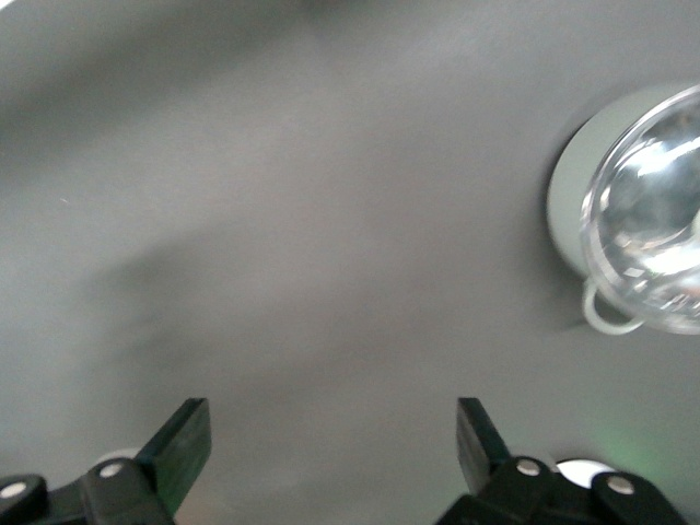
Operator: dist the point at (x=591, y=36) to the pot at (x=570, y=208)?
Robot: approx 20.5 cm
Operator: how far away is the pot at (x=570, y=208) from the camera in this shot
Robot: About 45.8 cm from the camera.
Operator: How far away from the viewer does the point at (x=183, y=420) sit?
Robot: Estimated at 13.4 cm.
Operator: What's the depth of the point at (x=445, y=119) in this frame?
Robot: Maybe 52.9 cm.
